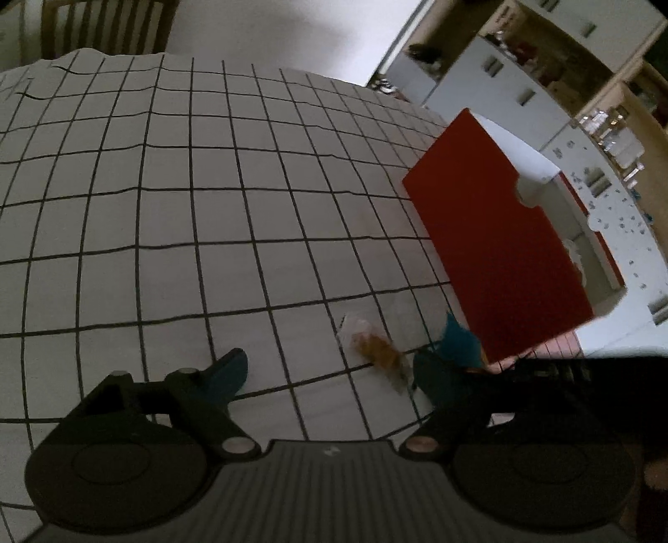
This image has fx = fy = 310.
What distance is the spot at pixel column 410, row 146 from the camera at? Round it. ~0.37 metres.
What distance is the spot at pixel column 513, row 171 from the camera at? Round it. ~0.20 metres.
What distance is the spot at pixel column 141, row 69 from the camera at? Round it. ~0.24 metres.
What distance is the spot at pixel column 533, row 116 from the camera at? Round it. ~1.46 metres.
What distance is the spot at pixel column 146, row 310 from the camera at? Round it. ~0.15 metres.
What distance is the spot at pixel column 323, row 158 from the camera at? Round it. ~0.28 metres.
